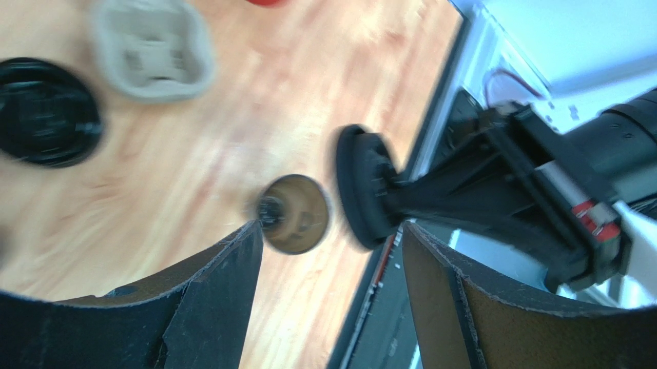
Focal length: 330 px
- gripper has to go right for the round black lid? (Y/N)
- N
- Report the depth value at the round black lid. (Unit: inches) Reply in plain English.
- The round black lid sits about 11.5 inches away.
